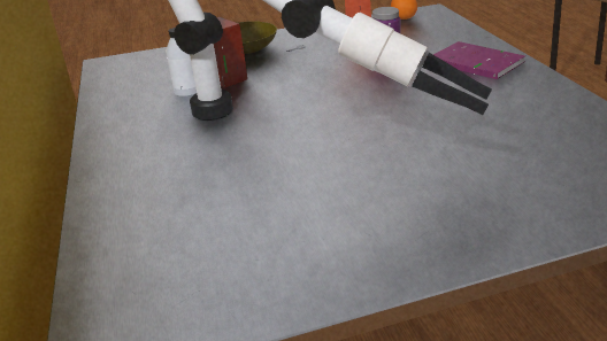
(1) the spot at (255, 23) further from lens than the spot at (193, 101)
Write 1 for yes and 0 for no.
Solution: 1
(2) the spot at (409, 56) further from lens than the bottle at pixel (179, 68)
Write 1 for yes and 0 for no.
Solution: 0
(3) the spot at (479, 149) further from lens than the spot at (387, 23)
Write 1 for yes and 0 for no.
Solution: 0
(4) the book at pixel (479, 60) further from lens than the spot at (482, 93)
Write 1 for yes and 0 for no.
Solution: 1
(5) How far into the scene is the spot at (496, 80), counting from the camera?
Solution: 4.2 feet
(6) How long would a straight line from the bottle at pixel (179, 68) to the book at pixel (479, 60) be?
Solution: 2.1 feet
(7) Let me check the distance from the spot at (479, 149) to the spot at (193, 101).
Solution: 1.8 feet
